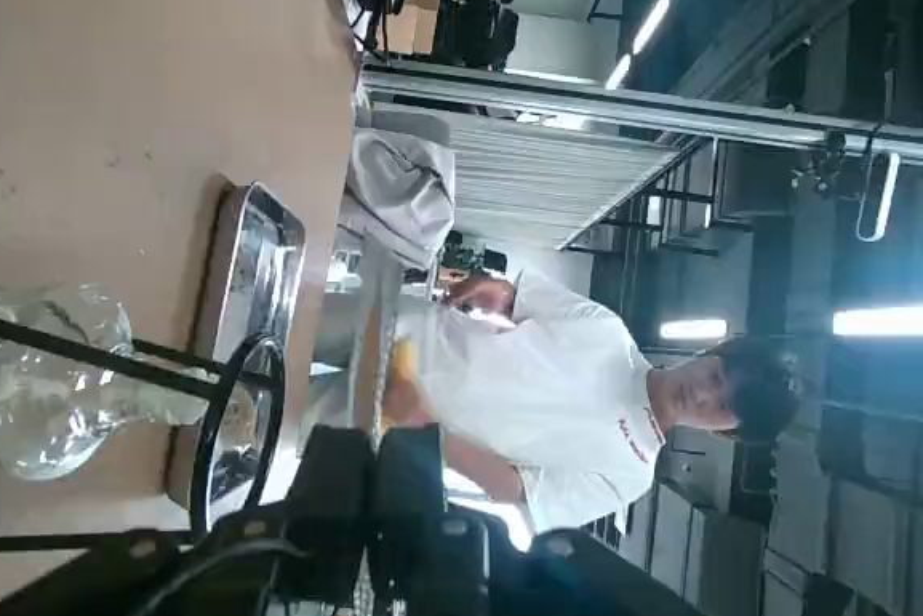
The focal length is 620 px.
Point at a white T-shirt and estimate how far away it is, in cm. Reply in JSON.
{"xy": [547, 392], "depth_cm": 130.5}
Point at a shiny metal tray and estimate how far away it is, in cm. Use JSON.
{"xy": [256, 255], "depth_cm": 58.3}
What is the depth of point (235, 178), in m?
0.510
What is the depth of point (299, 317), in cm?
78.2
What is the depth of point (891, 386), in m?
3.344
